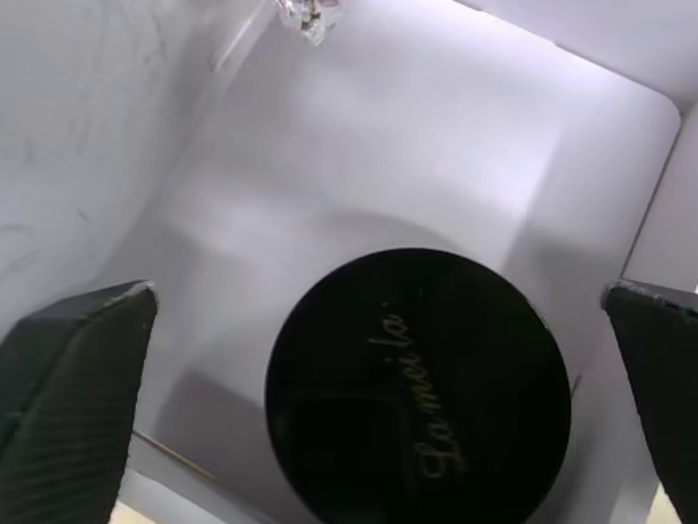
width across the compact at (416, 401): 42 mm
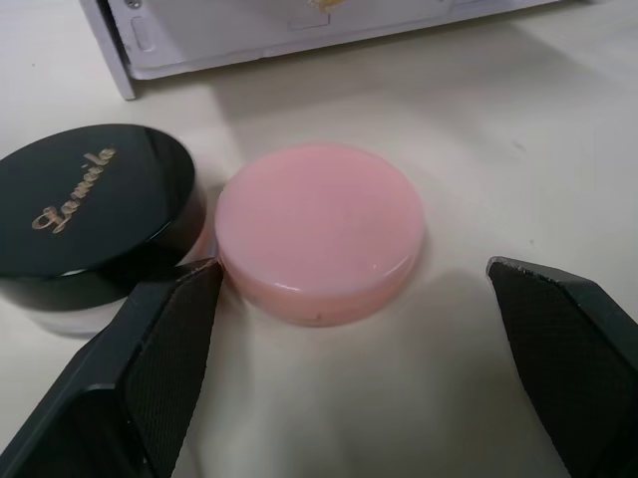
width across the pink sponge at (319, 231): 49 mm
